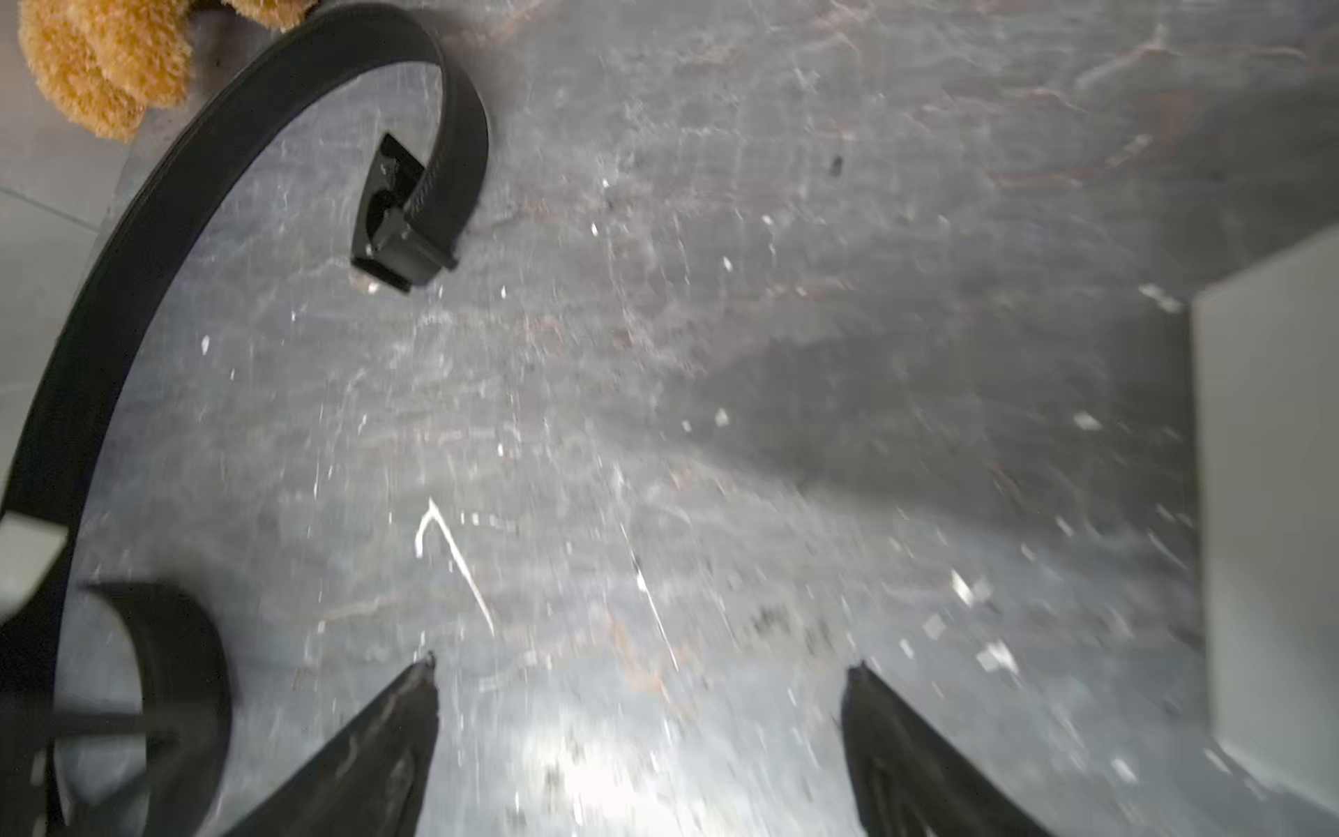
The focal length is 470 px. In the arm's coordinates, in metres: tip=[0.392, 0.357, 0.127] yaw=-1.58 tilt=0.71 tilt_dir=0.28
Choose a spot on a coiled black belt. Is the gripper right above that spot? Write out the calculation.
Coiled black belt: pixel (415, 207)
Spot straight below the gripper: (714, 604)
Error right in the image ≈ -0.135 m
Error up in the image ≈ 0.169 m
Image right, in the arm's axes = (cos(yaw), sin(yaw)) = (cos(-1.58), sin(-1.58)) = (-0.009, -1.000)
Image up, in the arm's axes = (-sin(yaw), cos(yaw)) = (1.000, -0.009)
Move = error right * image right + error up * image up = -0.135 * (-0.009, -1.000) + 0.169 * (1.000, -0.009) = (0.170, 0.133) m
New position = tip + move = (0.392, 0.357) + (0.170, 0.133) = (0.562, 0.490) m
Distance to move = sqrt(0.170^2 + 0.133^2) = 0.216 m
Lined up (within 0.02 m)? 0.216 >= 0.02, so no
